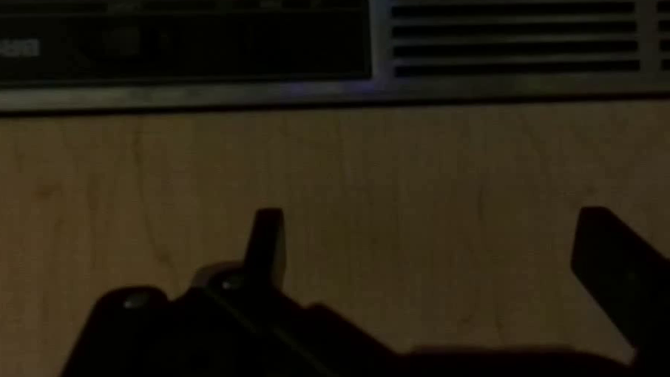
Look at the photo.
### Checking: how far is point (89, 221) from my camera right now? [mm] Roughly is fine. Use a full sentence.
From where the picture was taken, point (89, 221) is about 175mm away.

### What's the depth to the plain wooden panel seen at (370, 180)? [mm] Roughly is fine. Use a full sentence.
As far as I can tell, the plain wooden panel seen at (370, 180) is 179mm from the camera.

### From where this photo was taken, how far away is the black control strip seen at (142, 40)? [mm] Roughly is fine. Use a full sentence.
The z-distance from the camera to the black control strip seen at (142, 40) is 170mm.

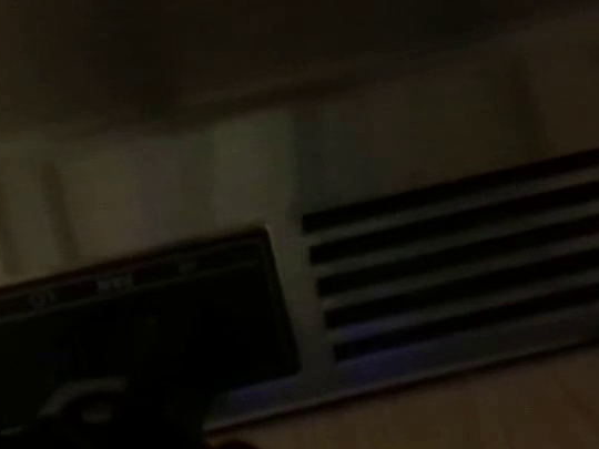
### Checking: how far is point (344, 12) from my camera right now? [mm] Roughly is fine. Use a full sentence.
From where the picture was taken, point (344, 12) is about 151mm away.

### What's the depth to point (261, 126)? [mm] Roughly is fine. Use a full sentence.
As far as I can tell, point (261, 126) is 164mm from the camera.

### From where this photo was taken, how far away is point (184, 180)? [mm] Roughly is fine. Use a full sentence.
The z-distance from the camera to point (184, 180) is 163mm.

